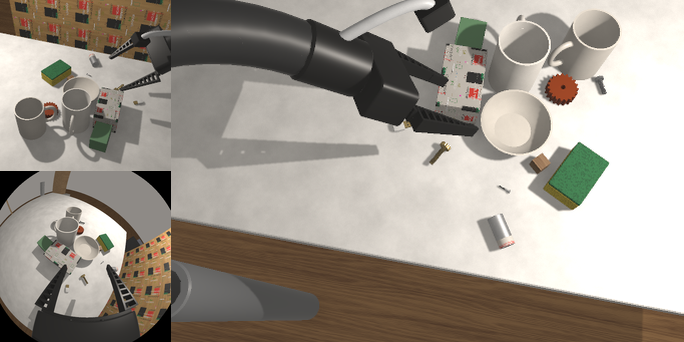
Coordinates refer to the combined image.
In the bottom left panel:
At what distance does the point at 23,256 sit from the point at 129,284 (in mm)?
788

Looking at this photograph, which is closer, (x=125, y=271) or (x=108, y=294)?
(x=108, y=294)

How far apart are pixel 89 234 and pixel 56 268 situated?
9.69 inches

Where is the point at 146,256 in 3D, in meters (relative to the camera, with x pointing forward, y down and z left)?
(0.382, 0.000, -0.594)

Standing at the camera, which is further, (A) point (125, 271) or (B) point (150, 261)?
(A) point (125, 271)

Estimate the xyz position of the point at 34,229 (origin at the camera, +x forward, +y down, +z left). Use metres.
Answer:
(0.233, -0.152, 0.291)

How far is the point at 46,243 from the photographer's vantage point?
0.198m

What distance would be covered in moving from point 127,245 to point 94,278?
6.253 ft

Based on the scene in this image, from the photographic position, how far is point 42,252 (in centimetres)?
22.2

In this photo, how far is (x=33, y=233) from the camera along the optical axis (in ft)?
0.742

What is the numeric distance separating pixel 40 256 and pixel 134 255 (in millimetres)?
851

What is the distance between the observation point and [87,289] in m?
0.237

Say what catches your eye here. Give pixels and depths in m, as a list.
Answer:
- plug (67, 288): 0.206 m
- bowl (86, 247): 0.293 m
- cube (100, 248): 0.296 m
- battery (115, 268): 0.284 m
- bolt (84, 278): 0.237 m
- mug (66, 227): 0.242 m

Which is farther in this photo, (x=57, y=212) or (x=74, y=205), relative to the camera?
(x=74, y=205)

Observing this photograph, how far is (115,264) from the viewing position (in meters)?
0.327

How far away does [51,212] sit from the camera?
303 mm

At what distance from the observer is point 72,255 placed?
19.9 centimetres

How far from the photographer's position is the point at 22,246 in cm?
19.0
